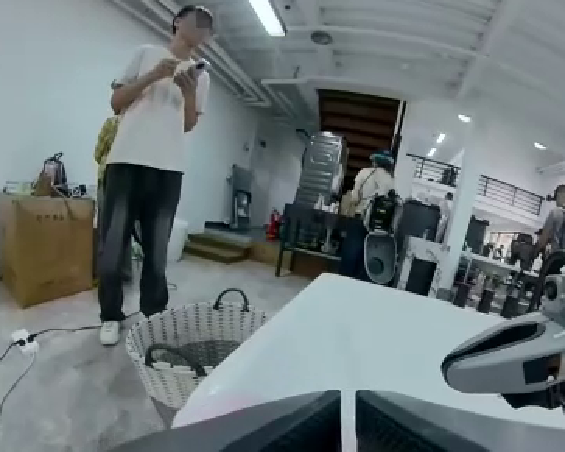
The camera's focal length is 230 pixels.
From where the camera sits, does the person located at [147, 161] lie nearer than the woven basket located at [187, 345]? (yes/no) No.
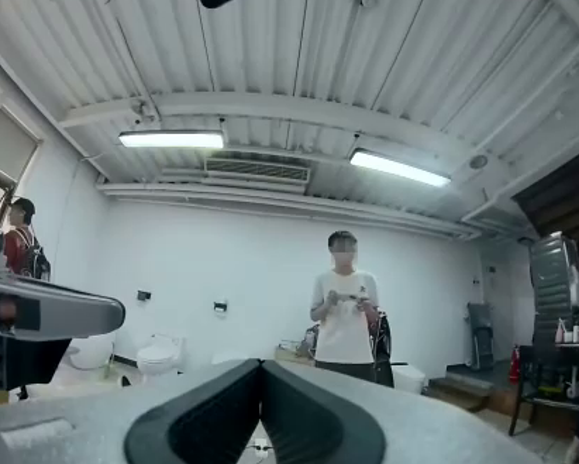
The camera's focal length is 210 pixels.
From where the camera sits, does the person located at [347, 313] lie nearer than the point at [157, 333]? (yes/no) Yes.
